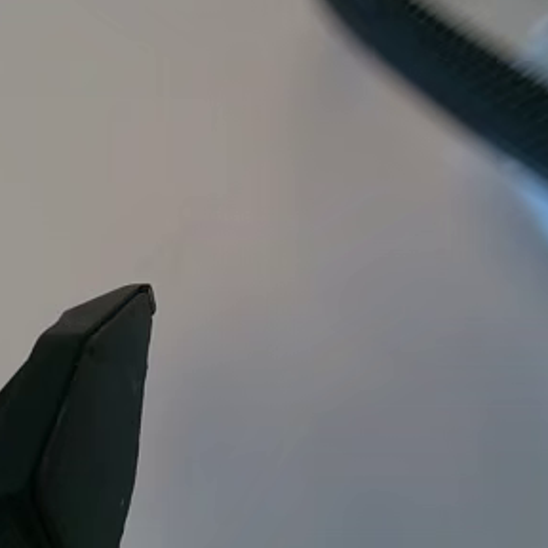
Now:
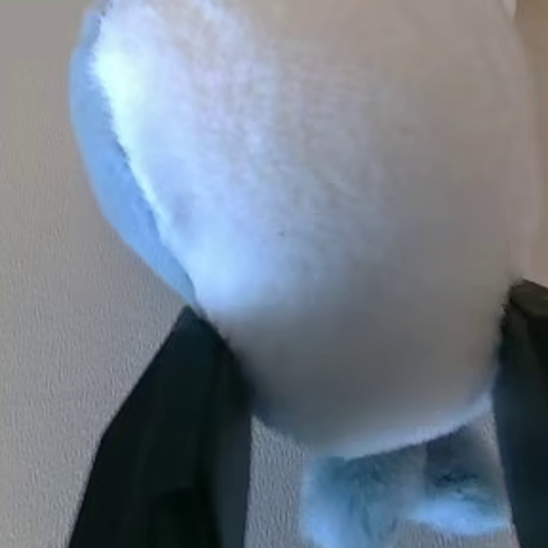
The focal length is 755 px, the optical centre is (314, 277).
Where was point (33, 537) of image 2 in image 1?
[406, 414]
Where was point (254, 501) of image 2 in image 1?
out of view
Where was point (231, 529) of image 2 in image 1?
on the gripper
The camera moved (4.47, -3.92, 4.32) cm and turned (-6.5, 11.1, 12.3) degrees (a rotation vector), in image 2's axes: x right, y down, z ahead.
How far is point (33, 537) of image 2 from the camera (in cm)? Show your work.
Match in image 1: (406, 414)
Lens distortion: small
Corrected for the turn = (406, 414) rotated by (6.5, -11.1, -12.3) degrees = (277, 320)
Parallax in x = 277 - 33 = 244 px
Pixels from centre = 277 - 314 = -37 px
Depth = (focal length · move right - pixels from centre · move ahead) / parallax = (755 · 4.47 - (-37) · 4.32) / 244 = (3374.85 - (-159.84)) / 244 = 3534.69 / 244 = 14.5 cm
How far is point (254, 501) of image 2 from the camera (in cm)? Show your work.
Match in image 1: out of view, so can't triangulate
Depth by eye ≈ 14.2 cm
